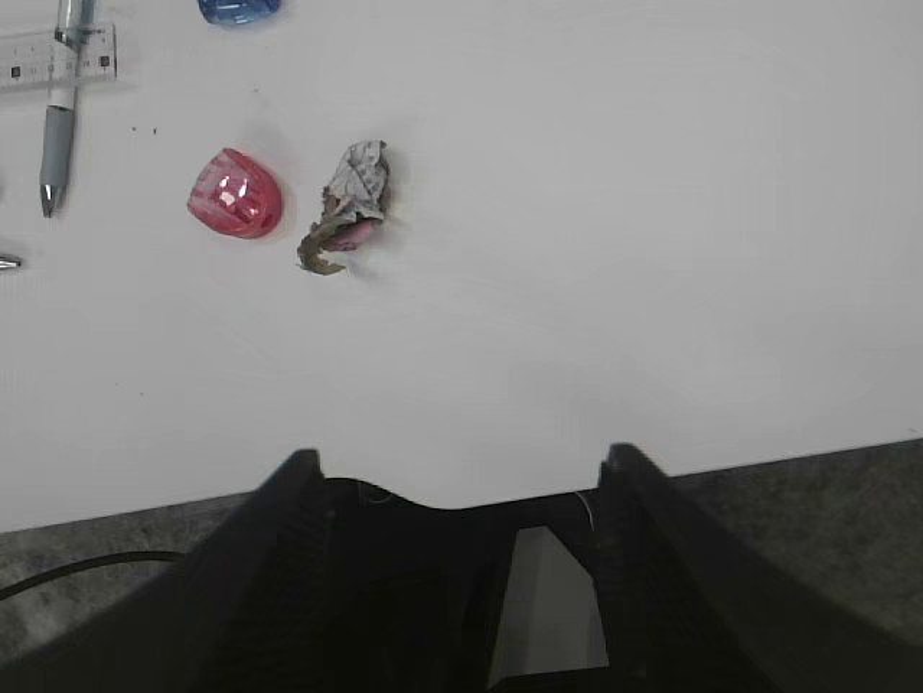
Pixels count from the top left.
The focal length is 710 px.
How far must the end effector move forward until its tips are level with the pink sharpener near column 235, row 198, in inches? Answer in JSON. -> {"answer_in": 9.1}
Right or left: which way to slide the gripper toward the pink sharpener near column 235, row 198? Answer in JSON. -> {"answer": "left"}
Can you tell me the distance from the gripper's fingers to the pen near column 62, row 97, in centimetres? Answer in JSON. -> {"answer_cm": 34.0}
